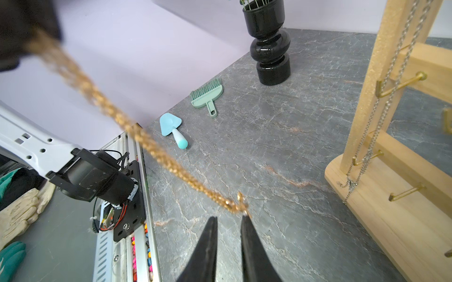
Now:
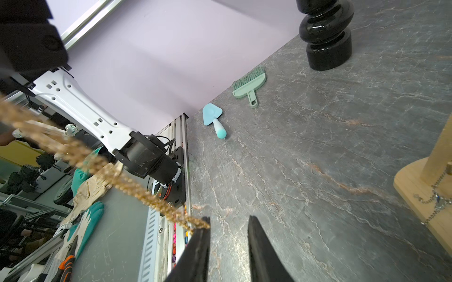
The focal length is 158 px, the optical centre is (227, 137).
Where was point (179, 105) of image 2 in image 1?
[132, 114]
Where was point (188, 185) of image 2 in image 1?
[147, 201]
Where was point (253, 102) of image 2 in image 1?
[212, 112]
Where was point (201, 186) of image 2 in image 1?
[163, 200]
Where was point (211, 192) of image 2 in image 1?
[175, 205]
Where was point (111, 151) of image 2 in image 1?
[44, 175]
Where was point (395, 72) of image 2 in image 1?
[320, 90]
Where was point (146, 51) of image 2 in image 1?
[89, 54]
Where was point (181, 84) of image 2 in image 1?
[133, 92]
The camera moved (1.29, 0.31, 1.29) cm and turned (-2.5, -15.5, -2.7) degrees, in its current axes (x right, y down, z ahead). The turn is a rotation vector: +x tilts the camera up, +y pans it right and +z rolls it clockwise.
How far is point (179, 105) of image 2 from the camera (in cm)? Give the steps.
Same point in image 1: (132, 114)
Lens distortion: small
Corrected for the turn = (132, 114) rotated by (2.5, 15.5, 2.7) degrees = (184, 107)
Parallax in x = 184 − 179 = 5 px, too small to triangulate
Depth ≈ 64.3 cm
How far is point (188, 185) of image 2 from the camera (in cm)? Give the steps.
Same point in image 1: (147, 201)
Lens distortion: small
Corrected for the turn = (147, 201) rotated by (2.5, 15.5, 2.7) degrees = (194, 185)
Parallax in x = 194 − 188 = 6 px, too small to triangulate
Depth ≈ 39.0 cm
